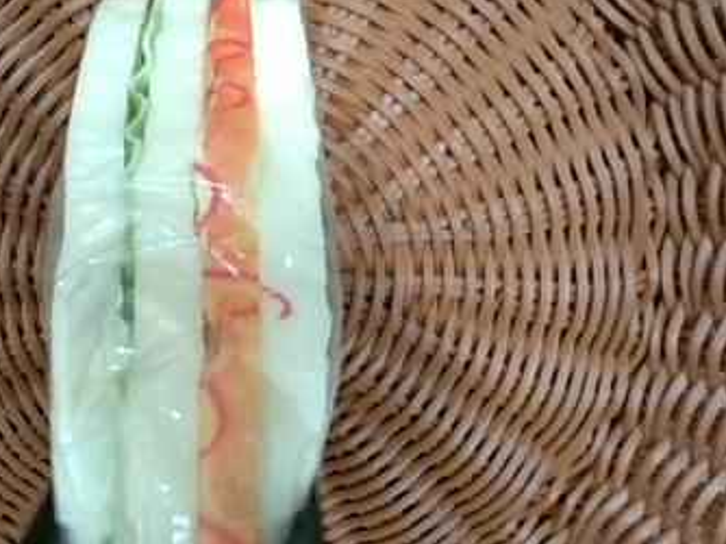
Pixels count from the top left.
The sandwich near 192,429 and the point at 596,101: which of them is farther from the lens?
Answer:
It's the point at 596,101.
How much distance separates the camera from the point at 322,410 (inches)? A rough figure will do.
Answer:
6 in, roughly.
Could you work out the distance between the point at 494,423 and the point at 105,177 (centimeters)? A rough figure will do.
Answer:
Around 14 cm, point to point.
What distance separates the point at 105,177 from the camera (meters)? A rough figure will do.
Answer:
Around 0.14 m.
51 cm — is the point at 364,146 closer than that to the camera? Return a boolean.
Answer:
True
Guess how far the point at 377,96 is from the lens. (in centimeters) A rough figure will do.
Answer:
Its depth is about 22 cm.
